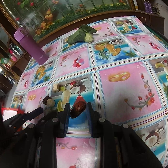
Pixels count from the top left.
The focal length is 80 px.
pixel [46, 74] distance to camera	28.8 cm
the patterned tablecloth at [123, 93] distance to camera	14.7 cm
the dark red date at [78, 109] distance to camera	11.7 cm
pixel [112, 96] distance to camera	15.2 cm
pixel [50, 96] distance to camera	21.3 cm
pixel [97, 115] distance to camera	9.2 cm
